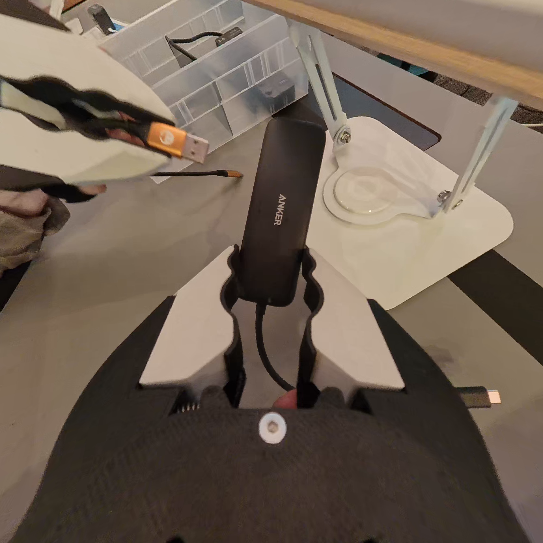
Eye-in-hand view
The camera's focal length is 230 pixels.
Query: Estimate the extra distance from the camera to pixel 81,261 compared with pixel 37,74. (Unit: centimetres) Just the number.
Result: 19.4
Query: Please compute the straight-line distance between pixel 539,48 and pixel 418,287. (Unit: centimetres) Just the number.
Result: 16.4
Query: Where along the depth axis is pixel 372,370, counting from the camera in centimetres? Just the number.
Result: 6.6
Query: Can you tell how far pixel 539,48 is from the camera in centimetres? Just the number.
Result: 6.1
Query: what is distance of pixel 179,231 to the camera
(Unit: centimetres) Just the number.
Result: 28.9
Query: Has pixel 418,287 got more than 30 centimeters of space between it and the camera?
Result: No
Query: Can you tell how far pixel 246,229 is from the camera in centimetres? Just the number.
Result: 14.6
